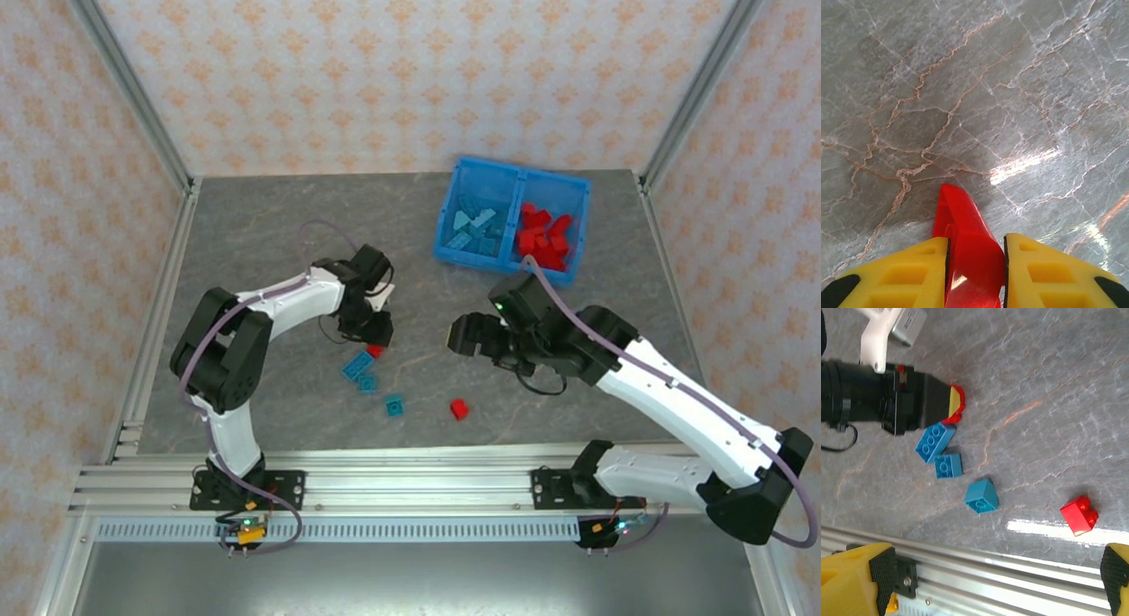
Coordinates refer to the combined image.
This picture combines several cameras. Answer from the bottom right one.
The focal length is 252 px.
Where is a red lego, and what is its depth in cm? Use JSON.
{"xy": [1079, 515], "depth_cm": 24.8}
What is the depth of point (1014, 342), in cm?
29.7
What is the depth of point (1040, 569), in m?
0.313
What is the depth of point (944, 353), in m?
0.351
